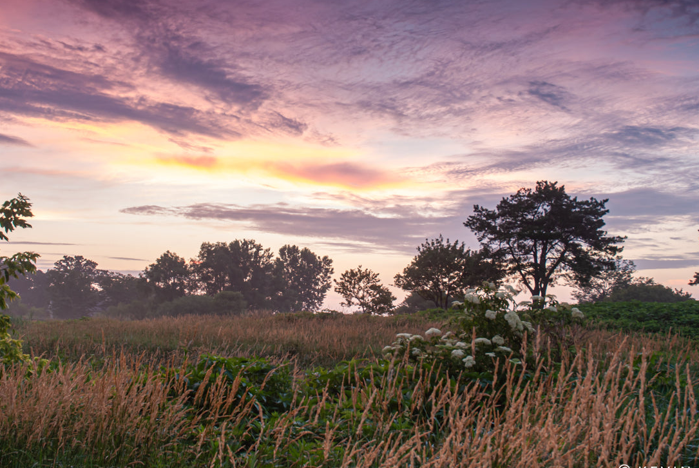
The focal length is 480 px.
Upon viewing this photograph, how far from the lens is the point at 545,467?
337 cm

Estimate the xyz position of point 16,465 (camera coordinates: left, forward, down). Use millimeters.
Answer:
(2413, 3416, 1678)

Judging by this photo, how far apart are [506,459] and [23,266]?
645 centimetres

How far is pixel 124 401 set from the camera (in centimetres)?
399

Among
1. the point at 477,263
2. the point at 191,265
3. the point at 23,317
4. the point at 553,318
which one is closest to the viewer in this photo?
the point at 553,318

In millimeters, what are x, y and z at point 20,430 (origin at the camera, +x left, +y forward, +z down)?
(2599, 3725, 1558)

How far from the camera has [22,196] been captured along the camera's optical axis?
6563mm

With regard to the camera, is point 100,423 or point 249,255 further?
point 249,255

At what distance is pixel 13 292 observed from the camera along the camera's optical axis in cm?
616

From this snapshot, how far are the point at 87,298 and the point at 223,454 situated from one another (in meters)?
75.9

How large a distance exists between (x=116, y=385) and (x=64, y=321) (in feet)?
69.6

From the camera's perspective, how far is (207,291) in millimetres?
63579

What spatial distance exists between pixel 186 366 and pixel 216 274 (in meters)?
59.3

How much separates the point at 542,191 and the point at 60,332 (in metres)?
35.4

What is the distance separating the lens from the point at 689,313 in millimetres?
23102

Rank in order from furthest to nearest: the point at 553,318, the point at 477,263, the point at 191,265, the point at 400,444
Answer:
the point at 191,265, the point at 477,263, the point at 553,318, the point at 400,444

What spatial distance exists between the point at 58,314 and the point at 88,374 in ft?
244

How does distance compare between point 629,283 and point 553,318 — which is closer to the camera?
point 553,318

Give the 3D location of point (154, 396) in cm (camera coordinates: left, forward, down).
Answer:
(180, 438, 150)

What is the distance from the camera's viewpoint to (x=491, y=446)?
149 inches

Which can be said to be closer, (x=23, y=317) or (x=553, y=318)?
(x=553, y=318)

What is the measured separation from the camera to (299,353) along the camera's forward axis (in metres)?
13.0

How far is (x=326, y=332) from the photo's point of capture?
16.0 meters
